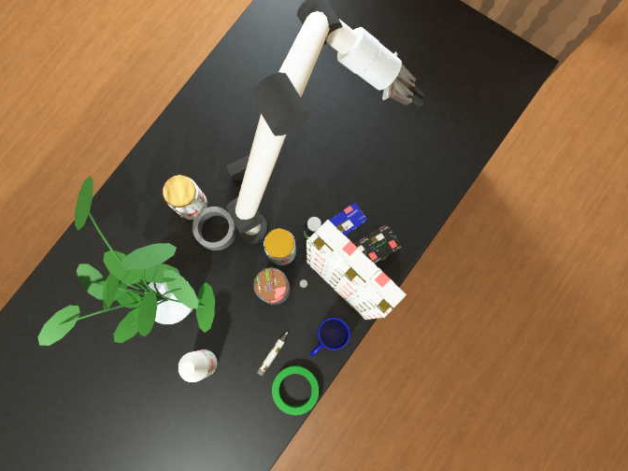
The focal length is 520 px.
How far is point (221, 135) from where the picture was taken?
4.382 ft

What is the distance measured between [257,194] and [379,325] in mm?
1215

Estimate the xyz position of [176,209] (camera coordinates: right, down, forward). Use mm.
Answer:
(-316, -59, 1188)

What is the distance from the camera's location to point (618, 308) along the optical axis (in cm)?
206.5

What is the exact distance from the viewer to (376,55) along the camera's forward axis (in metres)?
0.948

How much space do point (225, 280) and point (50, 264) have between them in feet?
1.444

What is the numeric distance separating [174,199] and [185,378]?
39.2cm

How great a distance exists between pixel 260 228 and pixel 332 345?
0.327 m

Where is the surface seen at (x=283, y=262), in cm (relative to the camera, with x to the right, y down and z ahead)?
(-7.1, 6.2, 121.9)

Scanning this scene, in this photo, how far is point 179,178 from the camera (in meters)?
1.174

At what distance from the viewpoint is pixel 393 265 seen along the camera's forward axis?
1283 millimetres

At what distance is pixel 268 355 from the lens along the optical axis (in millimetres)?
1228

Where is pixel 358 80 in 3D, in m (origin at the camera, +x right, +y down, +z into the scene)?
(0.115, -0.401, 1.365)

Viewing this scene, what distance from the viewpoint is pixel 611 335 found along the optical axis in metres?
2.048

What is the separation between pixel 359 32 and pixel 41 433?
1131mm

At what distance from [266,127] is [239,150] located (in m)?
0.615

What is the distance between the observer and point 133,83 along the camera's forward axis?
220.5 cm

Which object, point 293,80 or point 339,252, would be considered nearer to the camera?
point 293,80

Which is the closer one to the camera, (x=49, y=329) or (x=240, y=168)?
(x=49, y=329)

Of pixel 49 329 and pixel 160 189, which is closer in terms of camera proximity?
pixel 49 329

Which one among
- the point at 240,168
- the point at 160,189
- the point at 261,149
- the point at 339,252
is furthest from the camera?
the point at 160,189

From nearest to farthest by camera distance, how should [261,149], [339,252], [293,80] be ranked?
1. [293,80]
2. [261,149]
3. [339,252]

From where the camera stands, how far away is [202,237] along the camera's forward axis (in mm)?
1264
